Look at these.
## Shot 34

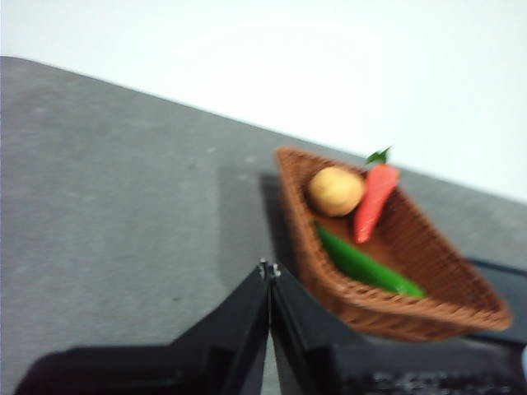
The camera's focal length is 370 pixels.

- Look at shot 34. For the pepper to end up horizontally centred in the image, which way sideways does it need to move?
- Left.
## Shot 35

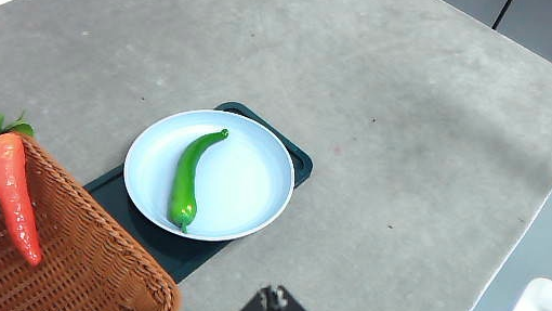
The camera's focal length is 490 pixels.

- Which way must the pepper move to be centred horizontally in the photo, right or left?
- Right.
